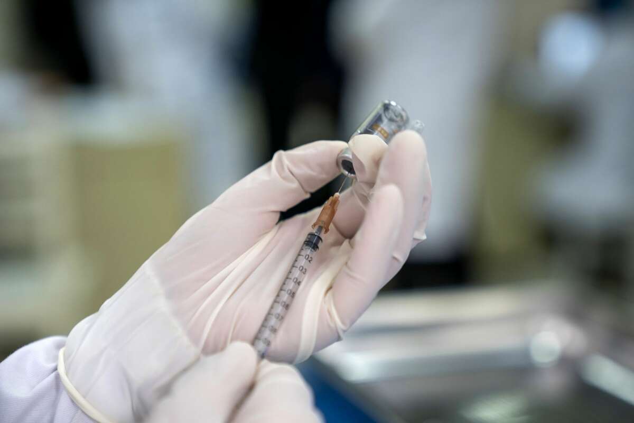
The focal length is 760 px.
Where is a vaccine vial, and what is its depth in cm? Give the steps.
Location: (378, 127)
Opposite edges: (338, 165), (403, 108)
Apparent size = √((403 − 338)² + (165 − 108)²) = 86 px
True size ≈ 3.7 cm
Depth = focal length × true size ÷ apparent size = 760 × 3.7 ÷ 86 = 32.7 cm
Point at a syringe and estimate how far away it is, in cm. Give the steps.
Location: (295, 276)
Opposite edges: (258, 355), (344, 178)
Apparent size = √((344 − 258)² + (355 − 178)²) = 197 px
True size ≈ 8.0 cm
Depth = focal length × true size ÷ apparent size = 760 × 8.0 ÷ 197 = 30.9 cm
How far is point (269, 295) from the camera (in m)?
0.31
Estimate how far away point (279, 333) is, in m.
0.30
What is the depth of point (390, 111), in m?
0.33
